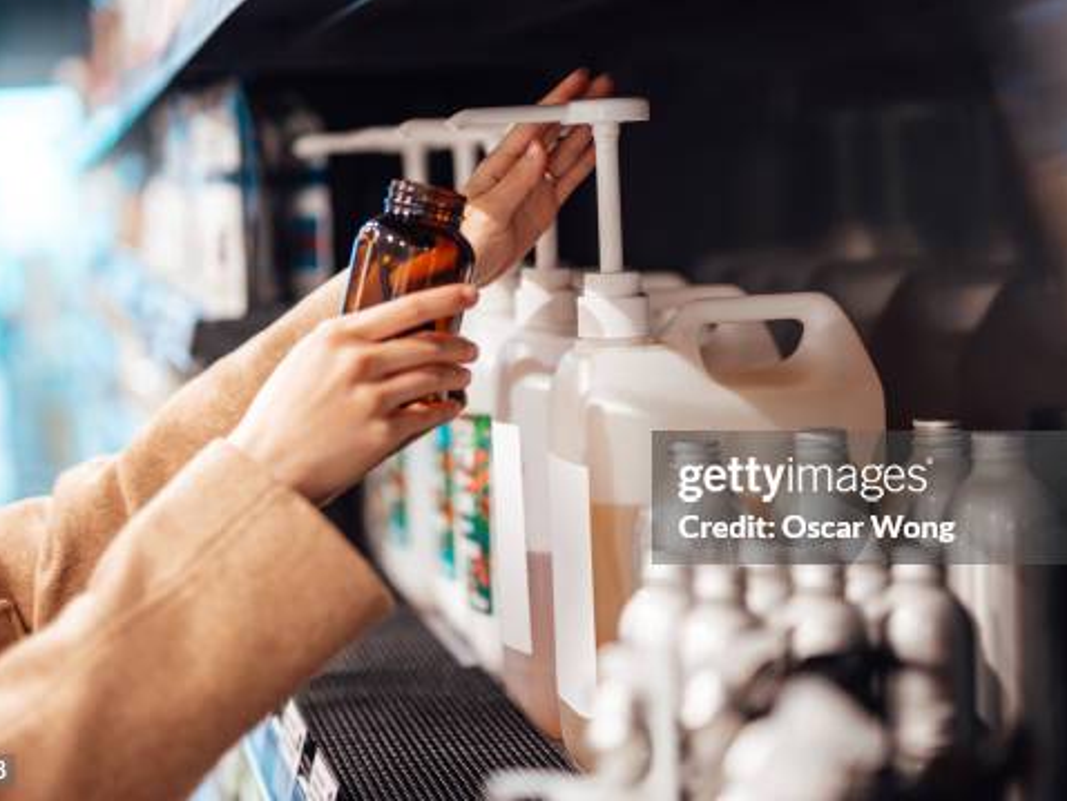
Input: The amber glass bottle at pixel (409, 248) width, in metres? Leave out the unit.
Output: 0.08
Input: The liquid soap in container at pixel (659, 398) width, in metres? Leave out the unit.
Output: 0.21
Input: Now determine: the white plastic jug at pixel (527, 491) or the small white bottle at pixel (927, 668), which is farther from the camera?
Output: white plastic jug
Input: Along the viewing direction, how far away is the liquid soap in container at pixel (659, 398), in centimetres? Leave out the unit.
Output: 144
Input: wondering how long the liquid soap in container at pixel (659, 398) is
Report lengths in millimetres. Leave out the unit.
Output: 414
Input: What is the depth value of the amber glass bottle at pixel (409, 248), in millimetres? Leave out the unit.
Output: 1328
